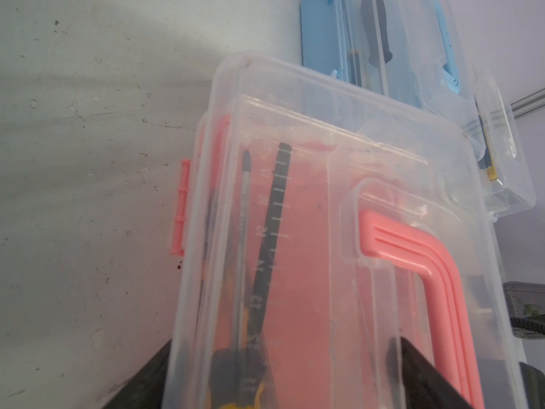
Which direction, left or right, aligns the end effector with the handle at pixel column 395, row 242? right
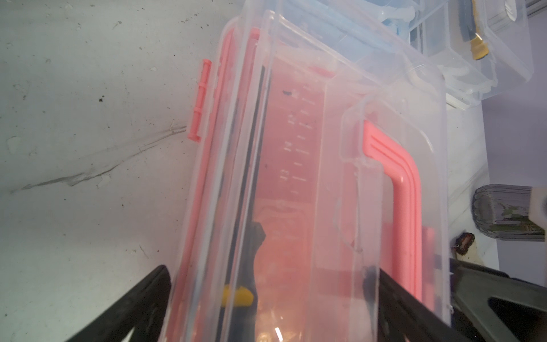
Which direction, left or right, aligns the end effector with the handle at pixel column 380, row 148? right
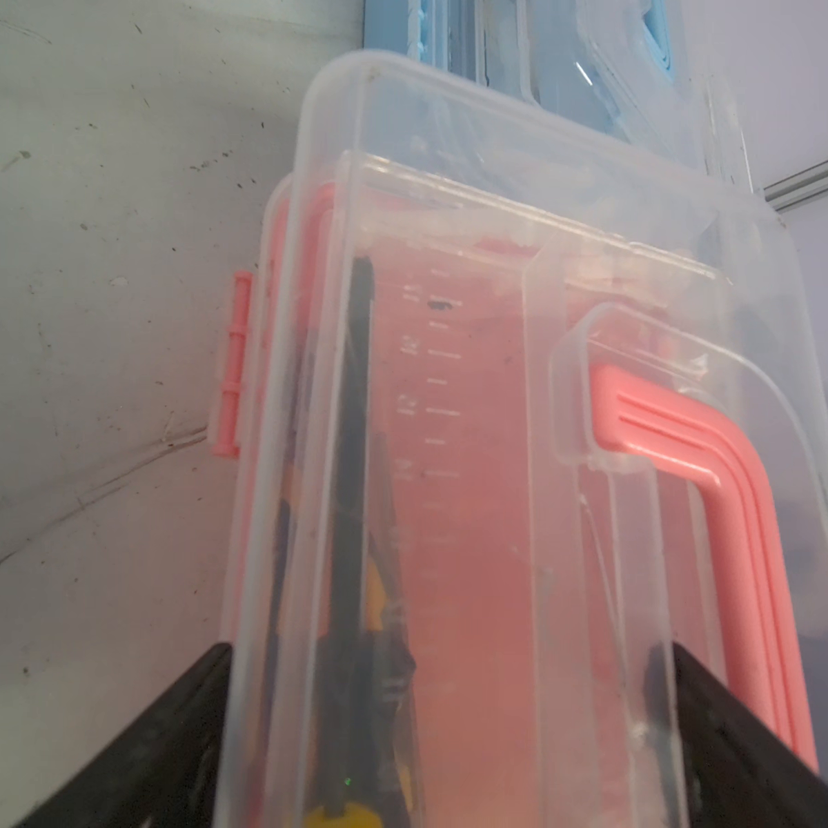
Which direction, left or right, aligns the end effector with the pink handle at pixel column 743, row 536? right
